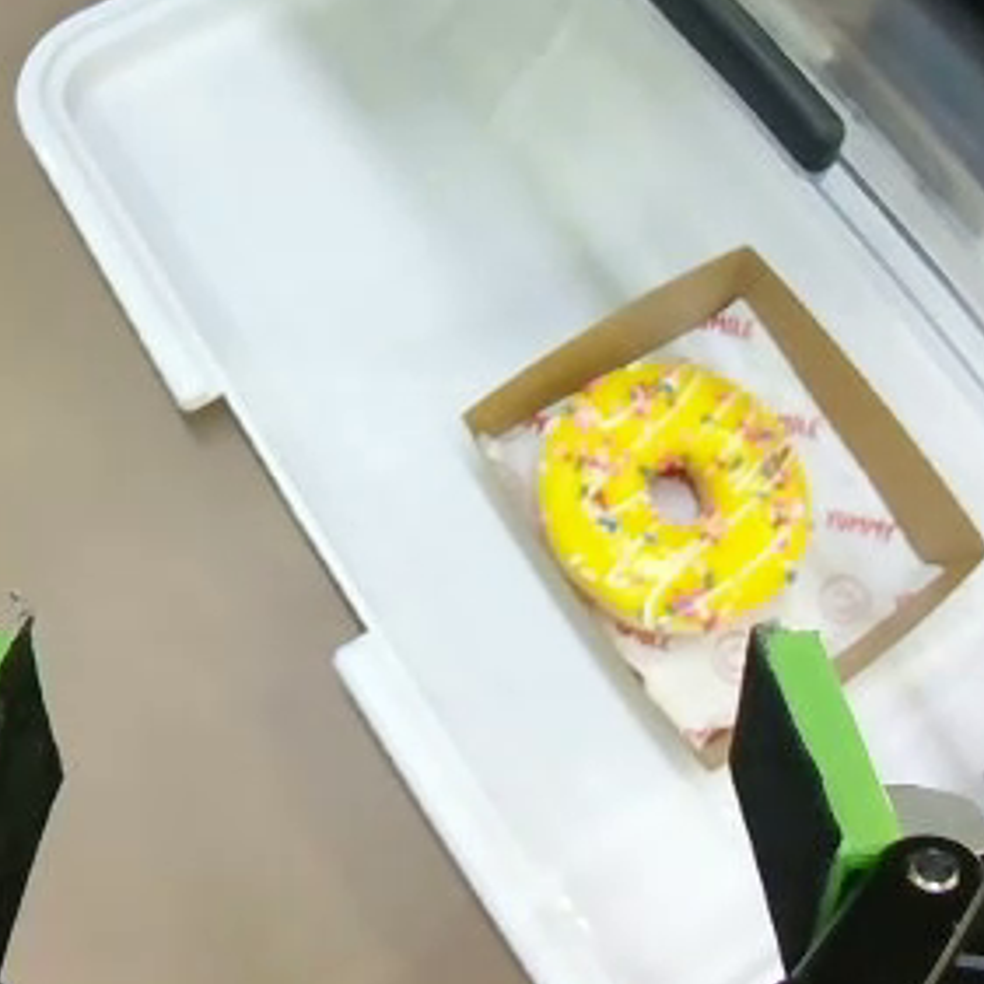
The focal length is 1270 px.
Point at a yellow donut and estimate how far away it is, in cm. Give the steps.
Position in the image: (649, 421)
Edges: (617, 374), (728, 619)
Apparent size = √((728 − 617)² + (619 − 374)²) = 269 px
Actual size ≈ 9.0 cm
Depth = focal length × actual size ÷ apparent size = 1270 × 9.0 ÷ 269 = 42.5 cm
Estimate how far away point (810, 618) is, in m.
0.41
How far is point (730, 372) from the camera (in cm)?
44.4
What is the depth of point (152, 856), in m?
0.38
